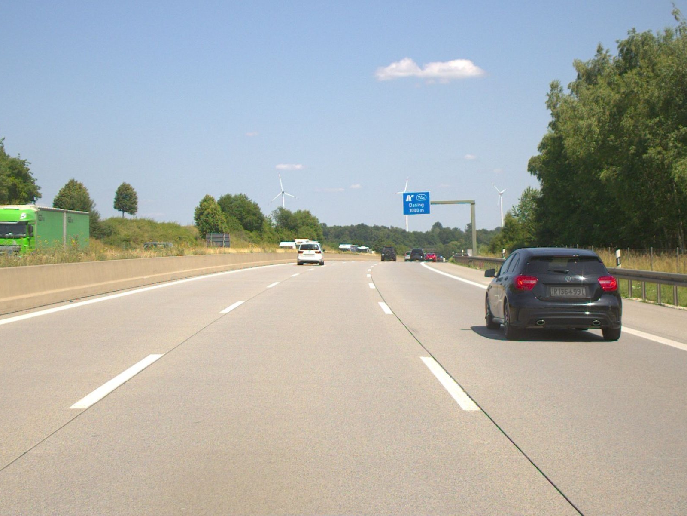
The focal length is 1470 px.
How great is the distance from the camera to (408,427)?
12022 millimetres

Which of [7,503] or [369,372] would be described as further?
[369,372]

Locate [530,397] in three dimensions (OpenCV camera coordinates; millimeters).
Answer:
(1835, 1354, 14449)

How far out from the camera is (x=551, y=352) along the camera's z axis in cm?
2038

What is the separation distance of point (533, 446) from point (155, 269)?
129ft

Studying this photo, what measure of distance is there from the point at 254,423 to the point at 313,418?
0.58m

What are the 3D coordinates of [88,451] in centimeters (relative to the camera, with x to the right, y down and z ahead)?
(-181, 137, 1046)

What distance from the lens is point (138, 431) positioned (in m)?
11.6

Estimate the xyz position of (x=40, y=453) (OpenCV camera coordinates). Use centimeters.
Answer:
(-213, 136, 1034)

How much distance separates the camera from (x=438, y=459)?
1029 cm

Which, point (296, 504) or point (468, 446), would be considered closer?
point (296, 504)

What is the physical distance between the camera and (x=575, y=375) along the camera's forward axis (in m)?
16.9

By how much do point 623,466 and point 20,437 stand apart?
452cm

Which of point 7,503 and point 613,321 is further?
point 613,321

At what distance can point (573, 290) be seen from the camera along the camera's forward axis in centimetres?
2095

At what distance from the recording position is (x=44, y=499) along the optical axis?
27.9ft

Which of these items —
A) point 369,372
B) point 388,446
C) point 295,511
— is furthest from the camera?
point 369,372

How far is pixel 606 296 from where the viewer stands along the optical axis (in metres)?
21.0

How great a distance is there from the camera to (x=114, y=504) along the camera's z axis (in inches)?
332

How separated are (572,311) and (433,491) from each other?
1215 centimetres

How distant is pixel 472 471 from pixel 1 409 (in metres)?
4.99

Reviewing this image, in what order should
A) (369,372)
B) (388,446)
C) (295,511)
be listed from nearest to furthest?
(295,511), (388,446), (369,372)

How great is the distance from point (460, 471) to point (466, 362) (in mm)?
8553
